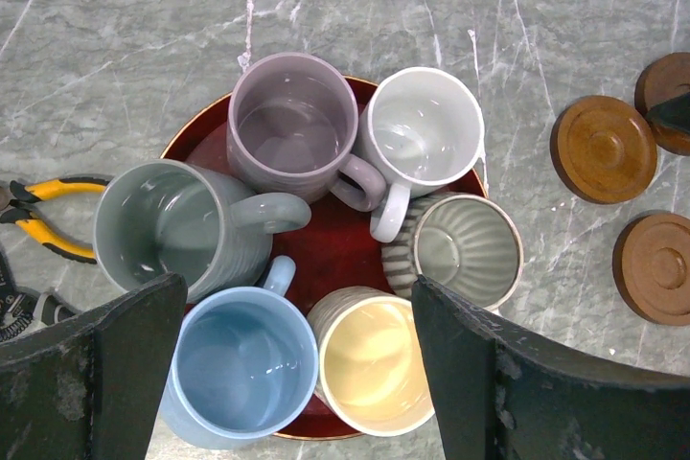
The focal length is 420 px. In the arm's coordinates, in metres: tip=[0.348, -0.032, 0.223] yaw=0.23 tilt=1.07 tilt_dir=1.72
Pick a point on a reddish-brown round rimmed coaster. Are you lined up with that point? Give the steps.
Reddish-brown round rimmed coaster: pixel (665, 254)
Going straight down, the gripper lands at: (276, 292)
Error right in the picture ≈ 0.383 m
Error up in the picture ≈ 0.045 m
Picture right, in the arm's axes = (cos(yaw), sin(yaw)) = (cos(0.23), sin(0.23)) = (0.974, 0.228)
Picture up, in the arm's axes = (-sin(yaw), cos(yaw)) = (-0.228, 0.974)
Move = error right × picture right + error up × picture up = 0.383 × (0.974, 0.228) + 0.045 × (-0.228, 0.974) = (0.363, 0.131) m
Target = tip + move = (0.348, -0.032) + (0.363, 0.131) = (0.711, 0.099) m
Length of the move = √(0.363² + 0.131²) = 0.386 m
Lined up (within 0.02 m)? 0.386 ≥ 0.02, so no
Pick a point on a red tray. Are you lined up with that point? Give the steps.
Red tray: pixel (333, 248)
Going straight down, the gripper lands at: (276, 292)
Error right in the picture ≈ 0.052 m
Error up in the picture ≈ 0.041 m
Picture right, in the arm's axes = (cos(yaw), sin(yaw)) = (cos(0.23), sin(0.23)) = (0.974, 0.228)
Picture up, in the arm's axes = (-sin(yaw), cos(yaw)) = (-0.228, 0.974)
Move = error right × picture right + error up × picture up = 0.052 × (0.974, 0.228) + 0.041 × (-0.228, 0.974) = (0.041, 0.052) m
Target = tip + move = (0.348, -0.032) + (0.041, 0.052) = (0.389, 0.020) m
Length of the move = √(0.041² + 0.052²) = 0.066 m
Lined up (within 0.02 m)? 0.066 ≥ 0.02, so no
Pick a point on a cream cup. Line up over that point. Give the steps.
Cream cup: pixel (372, 388)
Going straight down, the gripper lands at: (276, 292)
Error right in the picture ≈ 0.075 m
Error up in the picture ≈ -0.069 m
Picture right, in the arm's axes = (cos(yaw), sin(yaw)) = (cos(0.23), sin(0.23)) = (0.974, 0.228)
Picture up, in the arm's axes = (-sin(yaw), cos(yaw)) = (-0.228, 0.974)
Move = error right × picture right + error up × picture up = 0.075 × (0.974, 0.228) + (-0.069) × (-0.228, 0.974) = (0.089, -0.050) m
Target = tip + move = (0.348, -0.032) + (0.089, -0.050) = (0.437, -0.082) m
Length of the move = √(0.089² + (-0.050)²) = 0.102 m
Lined up before moving (within 0.02 m)? 0.102 ≥ 0.02, so no
